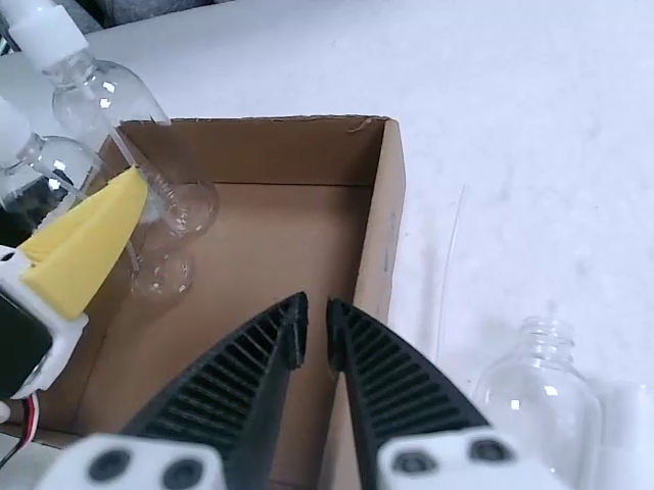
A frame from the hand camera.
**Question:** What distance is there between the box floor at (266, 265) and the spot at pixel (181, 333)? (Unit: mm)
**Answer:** 66 millimetres

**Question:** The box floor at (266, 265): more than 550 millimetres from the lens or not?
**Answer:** No

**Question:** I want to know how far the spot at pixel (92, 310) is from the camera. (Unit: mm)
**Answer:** 286 millimetres

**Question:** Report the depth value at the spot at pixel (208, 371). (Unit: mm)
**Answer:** 106 millimetres

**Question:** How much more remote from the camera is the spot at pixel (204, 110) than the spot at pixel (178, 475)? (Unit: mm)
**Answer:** 323 millimetres

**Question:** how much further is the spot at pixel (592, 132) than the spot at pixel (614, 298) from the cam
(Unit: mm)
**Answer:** 58 millimetres

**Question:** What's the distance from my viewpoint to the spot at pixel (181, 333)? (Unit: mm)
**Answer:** 286 millimetres

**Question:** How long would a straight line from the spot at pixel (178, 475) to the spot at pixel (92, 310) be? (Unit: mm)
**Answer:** 247 millimetres

